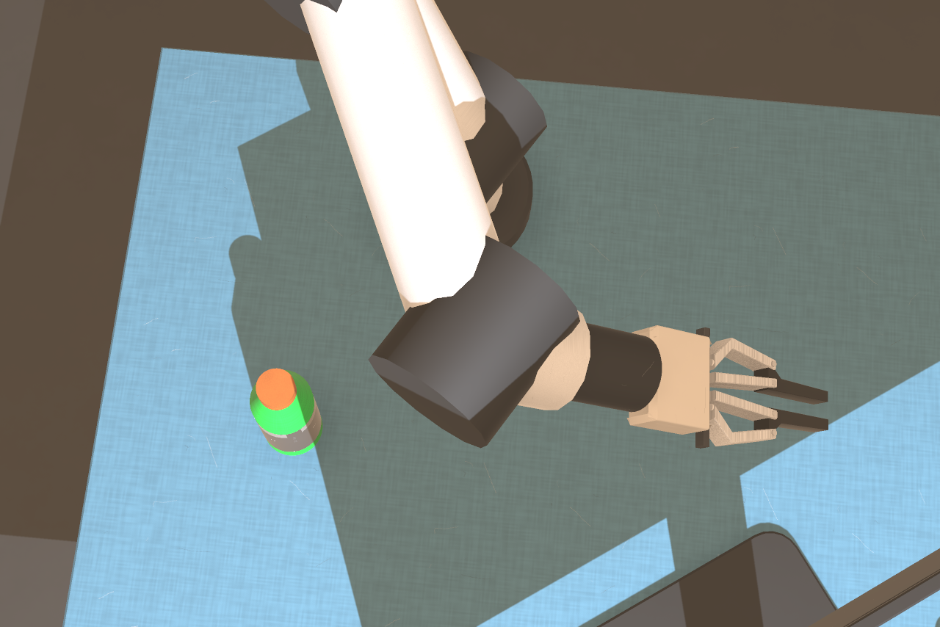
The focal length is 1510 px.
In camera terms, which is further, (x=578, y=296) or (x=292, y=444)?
(x=578, y=296)

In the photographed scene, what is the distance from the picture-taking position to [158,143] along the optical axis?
4.456 ft

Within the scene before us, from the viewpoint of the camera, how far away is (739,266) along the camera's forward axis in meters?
1.328

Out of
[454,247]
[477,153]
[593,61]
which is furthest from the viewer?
[593,61]

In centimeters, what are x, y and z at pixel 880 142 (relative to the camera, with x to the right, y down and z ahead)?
(37.2, -15.4, 136.5)

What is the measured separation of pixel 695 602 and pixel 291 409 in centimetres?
36.5

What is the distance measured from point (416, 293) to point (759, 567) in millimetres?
427

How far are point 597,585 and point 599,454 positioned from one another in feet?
0.360

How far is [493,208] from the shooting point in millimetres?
1299

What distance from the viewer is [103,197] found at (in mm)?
2117

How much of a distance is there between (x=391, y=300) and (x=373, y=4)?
0.370 m

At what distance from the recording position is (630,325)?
51.62 inches

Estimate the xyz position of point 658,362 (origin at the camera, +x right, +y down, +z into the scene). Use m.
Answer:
(0.134, 0.035, 1.075)

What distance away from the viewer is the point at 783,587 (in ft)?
4.051

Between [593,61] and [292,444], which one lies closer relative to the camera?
[292,444]

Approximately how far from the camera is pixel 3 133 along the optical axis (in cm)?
214.5

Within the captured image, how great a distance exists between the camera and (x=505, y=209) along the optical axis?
4.281 ft
